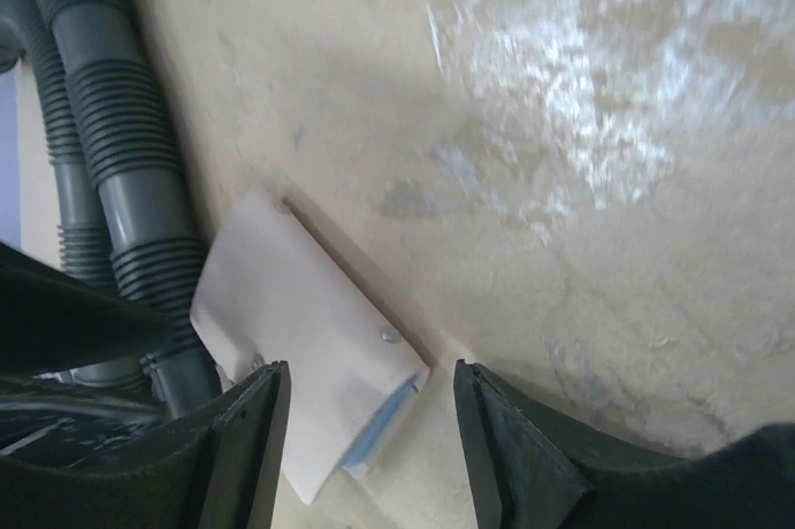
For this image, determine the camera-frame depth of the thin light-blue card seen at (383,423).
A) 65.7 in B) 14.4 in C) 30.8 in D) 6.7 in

D)

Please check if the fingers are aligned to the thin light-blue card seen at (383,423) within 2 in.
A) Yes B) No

A)

